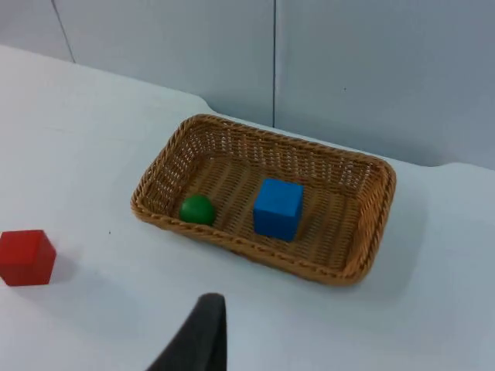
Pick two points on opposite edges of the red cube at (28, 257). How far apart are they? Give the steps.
Real size ~ 6.4 cm
Edge pixels: (28, 230), (28, 284)
Apparent size = 284 - 230 = 54 px
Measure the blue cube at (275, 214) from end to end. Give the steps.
Real size ~ 7.0 cm
Edge pixels: (270, 237), (285, 181)
Apparent size = sqrt((285 - 270)**2 + (237 - 181)**2) = 58 px
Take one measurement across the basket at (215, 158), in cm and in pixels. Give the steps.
Real size ~ 29.6 cm
Edge pixels: (151, 164), (383, 230)
Apparent size = sqrt((383 - 151)**2 + (230 - 164)**2) = 241 px
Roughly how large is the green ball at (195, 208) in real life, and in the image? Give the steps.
Real size ~ 4.1 cm
Edge pixels: (181, 206), (214, 211)
Apparent size = sqrt((214 - 181)**2 + (211 - 206)**2) = 33 px
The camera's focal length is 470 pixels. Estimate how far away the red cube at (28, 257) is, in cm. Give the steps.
Depth = focal length * real size / apparent size = 470 * 6.4 / 54 = 55.7 cm
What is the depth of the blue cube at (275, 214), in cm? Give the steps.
Depth = focal length * real size / apparent size = 470 * 7.0 / 58 = 56.7 cm
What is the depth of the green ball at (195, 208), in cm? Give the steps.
Depth = focal length * real size / apparent size = 470 * 4.1 / 33 = 58.4 cm
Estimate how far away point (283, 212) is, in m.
0.537
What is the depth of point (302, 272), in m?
0.496
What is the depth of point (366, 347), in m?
0.498
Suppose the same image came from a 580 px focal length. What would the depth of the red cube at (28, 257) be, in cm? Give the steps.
Depth = focal length * real size / apparent size = 580 * 6.4 / 54 = 68.7 cm
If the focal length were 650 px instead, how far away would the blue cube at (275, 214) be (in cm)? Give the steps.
Depth = focal length * real size / apparent size = 650 * 7.0 / 58 = 78.4 cm
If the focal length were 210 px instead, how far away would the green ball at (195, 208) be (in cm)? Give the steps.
Depth = focal length * real size / apparent size = 210 * 4.1 / 33 = 26.1 cm
